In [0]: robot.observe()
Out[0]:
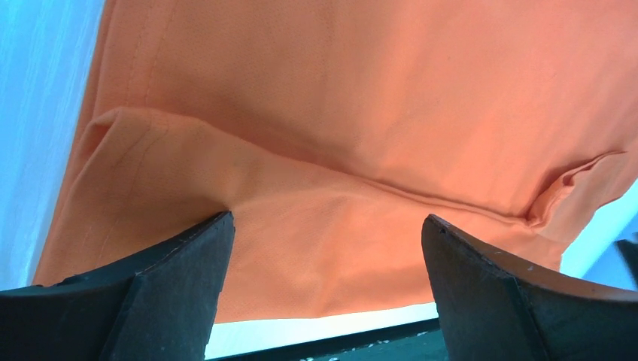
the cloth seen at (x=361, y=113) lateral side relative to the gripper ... right
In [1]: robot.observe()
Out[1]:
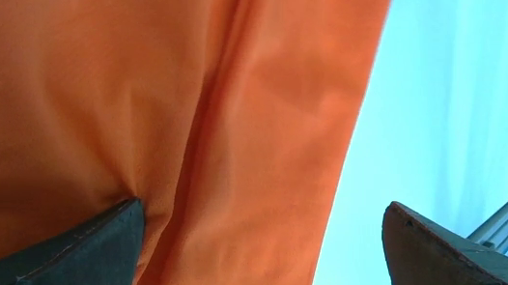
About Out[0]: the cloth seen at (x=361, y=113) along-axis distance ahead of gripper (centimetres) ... 5
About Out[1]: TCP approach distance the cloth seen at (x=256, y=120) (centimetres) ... 4
